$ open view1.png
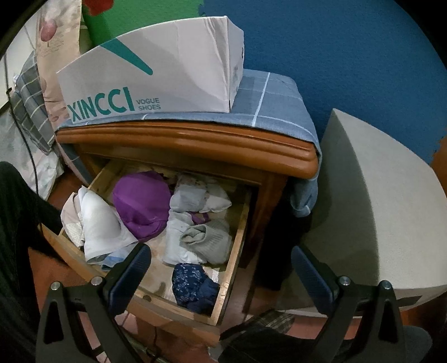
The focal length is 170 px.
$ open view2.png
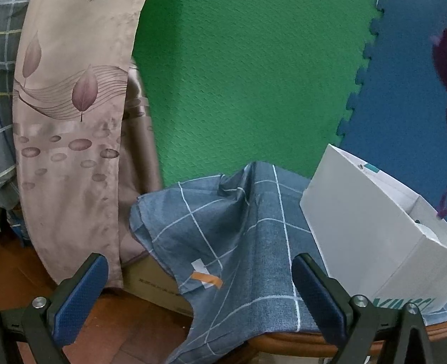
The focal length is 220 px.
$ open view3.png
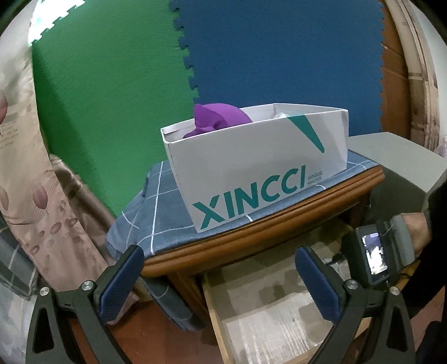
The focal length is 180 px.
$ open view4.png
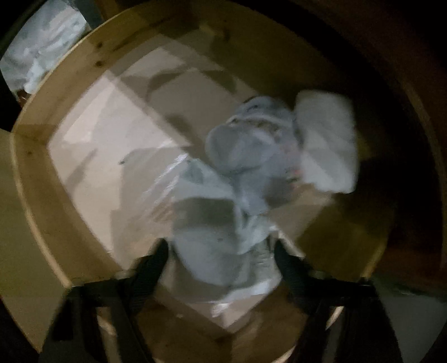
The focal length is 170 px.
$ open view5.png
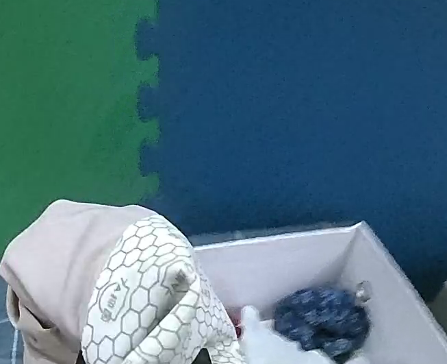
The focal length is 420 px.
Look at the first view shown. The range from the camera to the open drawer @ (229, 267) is 8.8 inches.
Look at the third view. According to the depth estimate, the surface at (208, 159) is 7.2 inches from the camera.
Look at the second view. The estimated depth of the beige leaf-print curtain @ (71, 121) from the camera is 14.3 inches.
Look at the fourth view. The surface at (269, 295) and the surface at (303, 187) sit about 4.4 inches from each other.
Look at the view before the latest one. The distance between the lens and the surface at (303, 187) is 5.9 inches.
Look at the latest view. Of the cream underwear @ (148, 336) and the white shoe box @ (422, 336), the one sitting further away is the white shoe box.
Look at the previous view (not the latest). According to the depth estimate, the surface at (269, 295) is 5.6 inches from the camera.
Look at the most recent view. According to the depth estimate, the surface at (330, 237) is 14.2 inches from the camera.
